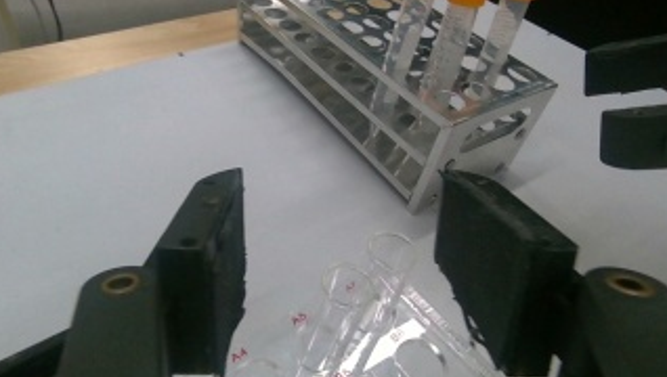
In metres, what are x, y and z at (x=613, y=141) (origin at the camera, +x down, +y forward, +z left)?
(-0.018, 0.180, -0.105)

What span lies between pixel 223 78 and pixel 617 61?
0.902 feet

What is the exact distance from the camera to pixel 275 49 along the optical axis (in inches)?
15.12

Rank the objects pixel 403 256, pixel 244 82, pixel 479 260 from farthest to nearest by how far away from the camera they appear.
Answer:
pixel 244 82, pixel 403 256, pixel 479 260

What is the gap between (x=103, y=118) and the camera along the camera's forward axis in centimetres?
31.9

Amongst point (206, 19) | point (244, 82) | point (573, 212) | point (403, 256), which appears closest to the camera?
point (403, 256)

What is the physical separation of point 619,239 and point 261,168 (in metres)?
0.243

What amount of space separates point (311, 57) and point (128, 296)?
29.7 cm

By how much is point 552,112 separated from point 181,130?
1.053 ft

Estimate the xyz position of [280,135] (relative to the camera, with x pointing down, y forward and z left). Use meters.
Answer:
(-0.040, 0.338, 0.040)

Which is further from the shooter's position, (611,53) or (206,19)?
(206,19)

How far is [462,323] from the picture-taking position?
0.248 meters

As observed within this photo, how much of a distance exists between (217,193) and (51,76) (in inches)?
14.77

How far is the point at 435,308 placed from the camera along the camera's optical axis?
25.5 centimetres

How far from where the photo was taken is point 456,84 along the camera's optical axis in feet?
0.922

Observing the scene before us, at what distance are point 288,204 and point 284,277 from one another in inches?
2.18

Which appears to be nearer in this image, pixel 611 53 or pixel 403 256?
pixel 403 256

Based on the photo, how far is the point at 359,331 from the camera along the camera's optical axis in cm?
15.6

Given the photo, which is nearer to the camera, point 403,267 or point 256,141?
point 403,267

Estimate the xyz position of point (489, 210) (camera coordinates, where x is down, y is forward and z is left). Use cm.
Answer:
(0.4, 9.1, -3.0)

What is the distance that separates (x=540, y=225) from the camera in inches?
3.32

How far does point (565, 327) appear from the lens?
76 mm

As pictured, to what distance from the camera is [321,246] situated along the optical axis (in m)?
0.270
